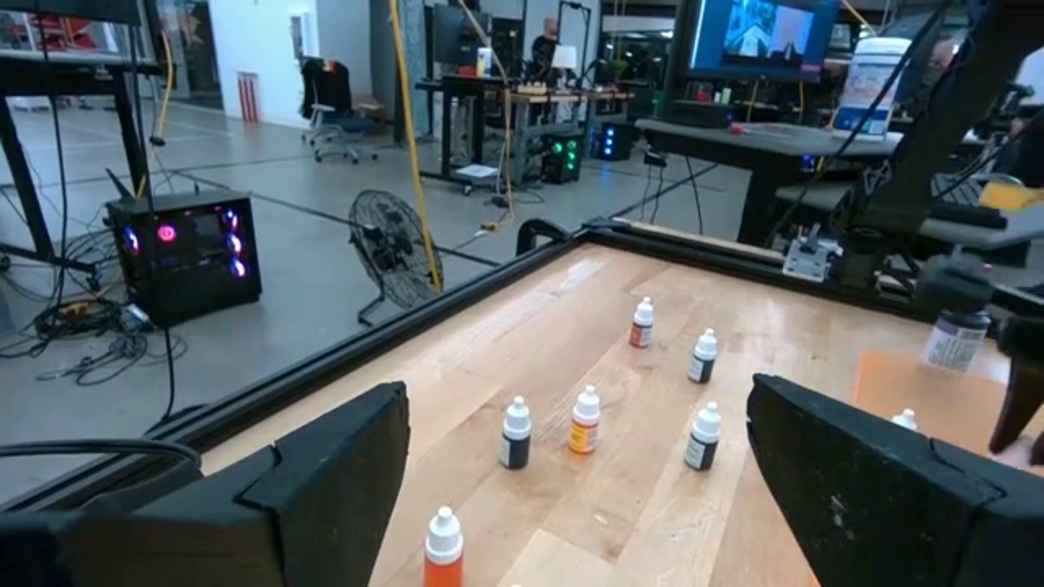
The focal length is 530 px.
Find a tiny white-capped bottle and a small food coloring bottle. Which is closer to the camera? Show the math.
Tiny white-capped bottle: at (705, 353), depth ≈ 45.9 cm
Small food coloring bottle: at (584, 410), depth ≈ 36.1 cm
Depths: 36.1 < 45.9
Answer: small food coloring bottle
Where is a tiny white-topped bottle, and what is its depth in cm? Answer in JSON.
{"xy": [643, 315], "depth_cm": 51.5}
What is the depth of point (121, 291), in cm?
211.8
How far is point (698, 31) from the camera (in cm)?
110.1
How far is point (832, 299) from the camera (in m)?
0.68
